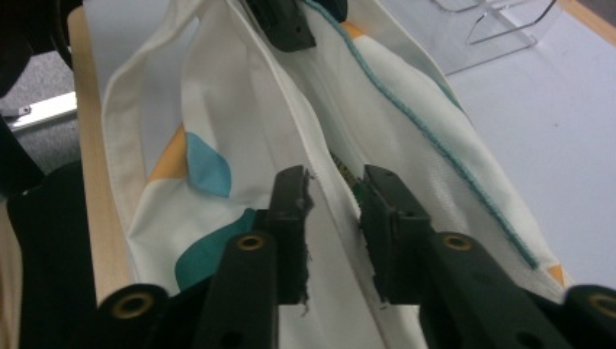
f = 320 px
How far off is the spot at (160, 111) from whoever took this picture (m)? 0.290 m.
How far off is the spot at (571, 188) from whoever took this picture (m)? 0.250 m.
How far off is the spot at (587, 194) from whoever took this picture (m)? 0.248 m.
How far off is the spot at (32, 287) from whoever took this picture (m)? 0.324 m.
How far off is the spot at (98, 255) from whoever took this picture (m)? 0.250 m.
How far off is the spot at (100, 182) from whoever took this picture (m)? 0.279 m.
